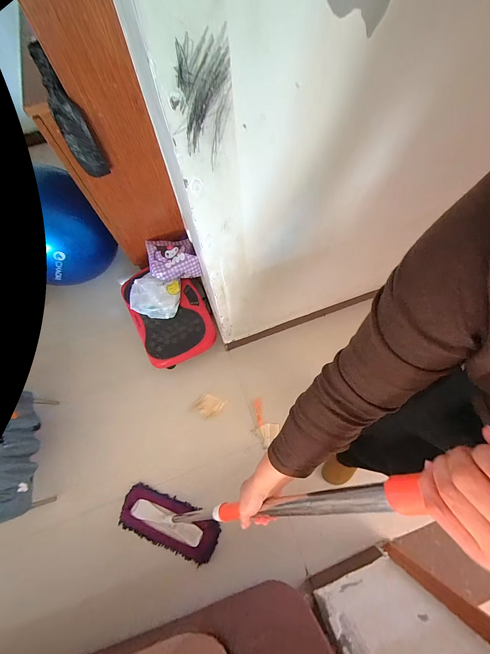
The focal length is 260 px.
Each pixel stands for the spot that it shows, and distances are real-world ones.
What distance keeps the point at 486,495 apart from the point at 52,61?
1.180 meters

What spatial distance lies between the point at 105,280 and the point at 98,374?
525mm

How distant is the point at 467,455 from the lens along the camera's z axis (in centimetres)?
18.4

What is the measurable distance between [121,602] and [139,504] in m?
0.532

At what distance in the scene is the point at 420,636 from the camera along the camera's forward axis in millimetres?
596

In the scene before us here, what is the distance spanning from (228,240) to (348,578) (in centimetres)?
115.7

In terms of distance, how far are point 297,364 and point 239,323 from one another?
39.9 centimetres

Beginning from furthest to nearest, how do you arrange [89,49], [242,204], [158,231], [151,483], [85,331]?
[85,331]
[158,231]
[151,483]
[89,49]
[242,204]

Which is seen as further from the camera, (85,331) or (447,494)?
(85,331)

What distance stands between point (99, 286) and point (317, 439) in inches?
58.74

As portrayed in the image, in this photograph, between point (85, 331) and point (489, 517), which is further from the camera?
point (85, 331)

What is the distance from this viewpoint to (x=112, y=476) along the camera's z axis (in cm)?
117.4

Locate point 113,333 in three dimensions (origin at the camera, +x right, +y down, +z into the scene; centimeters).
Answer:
(-78.0, 3.7, 156.3)

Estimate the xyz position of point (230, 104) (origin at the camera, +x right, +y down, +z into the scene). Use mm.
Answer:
(-22, -343, 407)

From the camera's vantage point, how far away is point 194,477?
113.1cm

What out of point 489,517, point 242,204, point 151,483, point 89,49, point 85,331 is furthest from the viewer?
point 85,331

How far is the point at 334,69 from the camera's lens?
453 millimetres

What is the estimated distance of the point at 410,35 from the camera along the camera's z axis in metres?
0.440

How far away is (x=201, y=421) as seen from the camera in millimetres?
1215

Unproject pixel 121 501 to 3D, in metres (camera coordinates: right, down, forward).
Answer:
(-0.508, 0.716, 1.083)

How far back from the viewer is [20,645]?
1.311m

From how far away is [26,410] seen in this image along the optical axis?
108.4 centimetres

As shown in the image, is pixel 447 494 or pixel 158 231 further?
pixel 158 231
